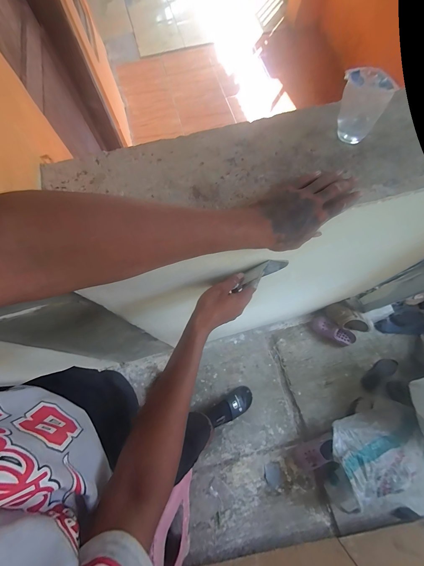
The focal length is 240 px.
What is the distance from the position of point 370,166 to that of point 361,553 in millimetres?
1275

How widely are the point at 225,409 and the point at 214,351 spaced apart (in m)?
0.30

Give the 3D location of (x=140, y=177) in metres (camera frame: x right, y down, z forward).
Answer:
(-0.117, -0.175, 0.400)

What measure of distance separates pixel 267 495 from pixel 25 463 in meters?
1.28

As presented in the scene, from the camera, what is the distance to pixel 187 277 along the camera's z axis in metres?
0.45

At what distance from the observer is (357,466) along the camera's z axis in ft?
3.16

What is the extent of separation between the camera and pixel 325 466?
3.687 feet

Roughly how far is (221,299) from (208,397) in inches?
39.77

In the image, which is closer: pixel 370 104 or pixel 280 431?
pixel 370 104

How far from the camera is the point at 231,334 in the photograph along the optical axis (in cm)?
134.9

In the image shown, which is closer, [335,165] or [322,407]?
[335,165]

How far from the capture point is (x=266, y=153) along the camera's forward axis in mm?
410

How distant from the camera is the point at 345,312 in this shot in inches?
48.48

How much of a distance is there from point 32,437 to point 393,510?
1560 millimetres

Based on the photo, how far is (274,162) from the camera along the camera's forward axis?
0.40 m

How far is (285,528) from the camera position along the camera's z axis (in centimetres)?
107.8

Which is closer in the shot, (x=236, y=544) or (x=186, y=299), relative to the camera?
(x=186, y=299)

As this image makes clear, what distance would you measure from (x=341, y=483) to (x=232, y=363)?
688 mm

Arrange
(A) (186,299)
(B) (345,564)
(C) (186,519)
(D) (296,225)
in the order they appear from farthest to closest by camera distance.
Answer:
1. (C) (186,519)
2. (B) (345,564)
3. (A) (186,299)
4. (D) (296,225)

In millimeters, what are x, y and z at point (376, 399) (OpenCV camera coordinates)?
(812, 573, 1194)

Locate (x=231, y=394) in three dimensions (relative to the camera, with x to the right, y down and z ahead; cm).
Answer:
(10.1, 57.6, 125.0)

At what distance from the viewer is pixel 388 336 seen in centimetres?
132.4

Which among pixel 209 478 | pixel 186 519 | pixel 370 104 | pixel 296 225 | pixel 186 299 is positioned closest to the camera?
pixel 296 225
